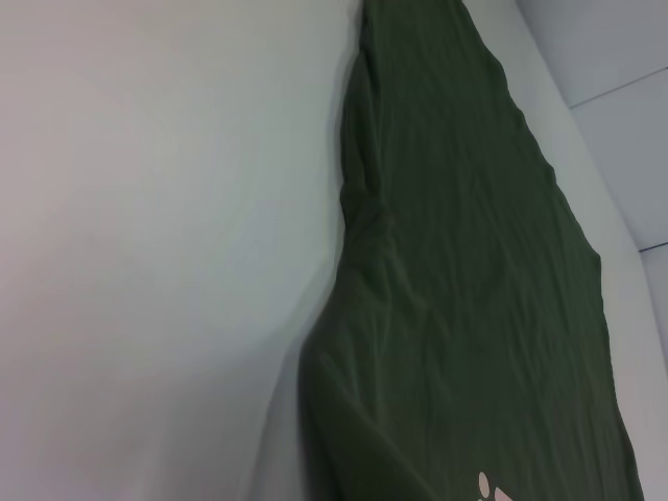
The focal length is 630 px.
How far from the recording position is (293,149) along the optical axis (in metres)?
0.295

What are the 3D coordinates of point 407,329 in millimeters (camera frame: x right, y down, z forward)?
(40, 37, 317)

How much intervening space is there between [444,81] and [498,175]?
10.4cm

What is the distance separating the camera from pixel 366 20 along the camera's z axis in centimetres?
41.3

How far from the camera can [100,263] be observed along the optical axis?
0.183 metres

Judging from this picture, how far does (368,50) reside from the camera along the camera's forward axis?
385 millimetres

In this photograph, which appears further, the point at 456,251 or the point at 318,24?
the point at 456,251

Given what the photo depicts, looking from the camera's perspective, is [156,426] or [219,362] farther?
[219,362]

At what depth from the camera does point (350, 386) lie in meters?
0.256

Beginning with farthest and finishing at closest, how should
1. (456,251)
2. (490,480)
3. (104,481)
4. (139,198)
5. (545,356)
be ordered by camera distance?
(545,356) > (456,251) > (490,480) > (139,198) > (104,481)

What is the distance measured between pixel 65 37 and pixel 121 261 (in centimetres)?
7.3

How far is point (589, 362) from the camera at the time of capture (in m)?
0.638

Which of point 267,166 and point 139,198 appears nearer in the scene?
point 139,198

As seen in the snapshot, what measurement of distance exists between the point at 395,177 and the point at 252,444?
20.3cm

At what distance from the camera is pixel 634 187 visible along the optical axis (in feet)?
3.760

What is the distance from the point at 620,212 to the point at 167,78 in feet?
3.709

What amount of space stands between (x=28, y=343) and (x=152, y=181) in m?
0.073

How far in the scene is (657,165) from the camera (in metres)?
1.103

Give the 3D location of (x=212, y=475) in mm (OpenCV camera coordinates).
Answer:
(-35, 67, 194)

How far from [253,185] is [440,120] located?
0.256 metres

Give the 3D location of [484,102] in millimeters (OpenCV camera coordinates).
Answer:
(146, -141, 593)

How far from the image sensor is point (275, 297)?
248 mm

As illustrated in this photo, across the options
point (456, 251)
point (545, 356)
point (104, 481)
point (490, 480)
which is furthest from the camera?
point (545, 356)
